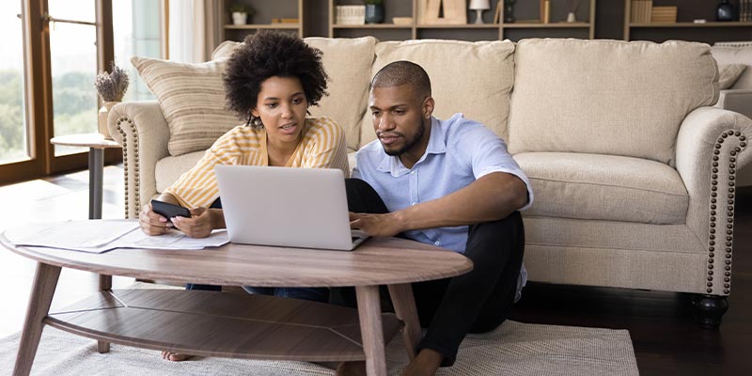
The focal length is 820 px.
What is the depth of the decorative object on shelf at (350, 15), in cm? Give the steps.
Endpoints: (335, 14), (365, 14)
Actual size ~ 24.6 cm
Apparent size = 365 - 335 = 30 px
Depth = focal length * actual size / apparent size = 820 * 24.6 / 30 = 672.4 cm
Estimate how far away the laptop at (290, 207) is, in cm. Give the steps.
Endpoints: (226, 230), (366, 236)
Actual size ~ 28.0 cm
Apparent size = sqrt((366 - 226)**2 + (236 - 230)**2) = 140 px
Depth = focal length * actual size / apparent size = 820 * 28.0 / 140 = 164.0 cm
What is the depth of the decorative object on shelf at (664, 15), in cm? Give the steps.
Endpoints: (650, 14), (677, 14)
Actual size ~ 20.6 cm
Apparent size = 677 - 650 = 27 px
Depth = focal length * actual size / apparent size = 820 * 20.6 / 27 = 625.6 cm
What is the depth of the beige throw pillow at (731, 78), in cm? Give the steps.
Endpoints: (719, 67), (747, 67)
Actual size ~ 16.6 cm
Apparent size = 747 - 719 = 28 px
Depth = focal length * actual size / apparent size = 820 * 16.6 / 28 = 486.1 cm
